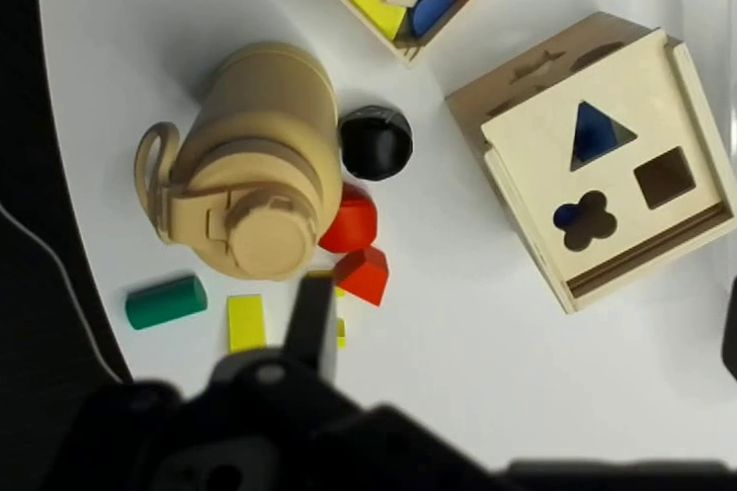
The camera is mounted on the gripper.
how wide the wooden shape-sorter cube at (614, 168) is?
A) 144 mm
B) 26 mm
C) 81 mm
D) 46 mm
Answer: A
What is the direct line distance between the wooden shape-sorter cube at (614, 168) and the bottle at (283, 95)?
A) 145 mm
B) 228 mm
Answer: B
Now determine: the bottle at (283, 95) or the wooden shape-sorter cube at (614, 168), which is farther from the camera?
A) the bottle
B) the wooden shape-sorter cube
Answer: B
